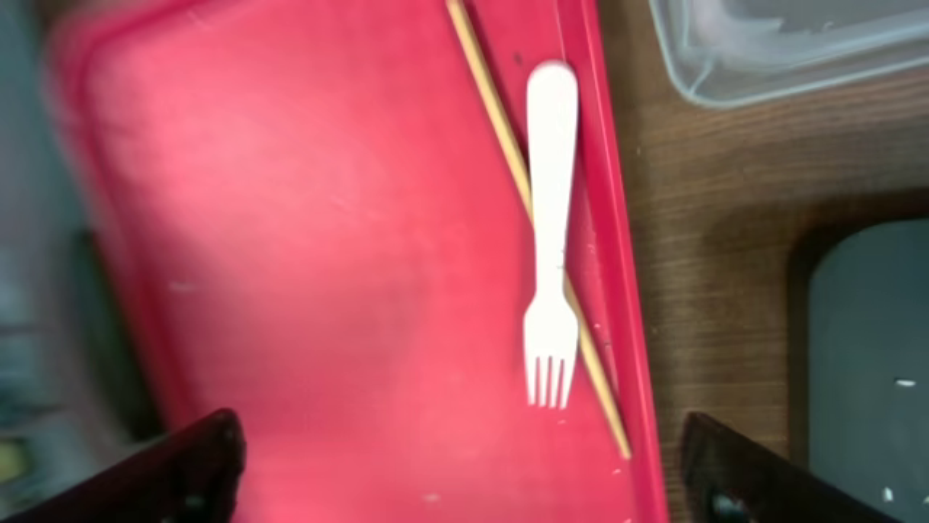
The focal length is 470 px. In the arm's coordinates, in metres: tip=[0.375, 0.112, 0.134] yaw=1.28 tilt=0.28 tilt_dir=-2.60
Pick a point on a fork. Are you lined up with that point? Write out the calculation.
Fork: pixel (549, 231)
Going straight down, the gripper lands at: (523, 259)
Offset right in the picture ≈ 0.013 m
Offset up in the picture ≈ 0.017 m
Picture right, in the arm's axes = (cos(yaw), sin(yaw)) = (cos(1.28), sin(1.28)) = (0.287, 0.958)
Picture up, in the arm's axes = (-sin(yaw), cos(yaw)) = (-0.958, 0.287)
Move = offset right × picture right + offset up × picture up = 0.013 × (0.287, 0.958) + 0.017 × (-0.958, 0.287) = (-0.013, 0.017) m
New position = tip + move = (0.375, 0.112) + (-0.013, 0.017) = (0.362, 0.129) m
Distance to move = √((-0.013)² + 0.017²) = 0.021 m
Lined up (within 0.02 m)? 0.021 ≥ 0.02, so no
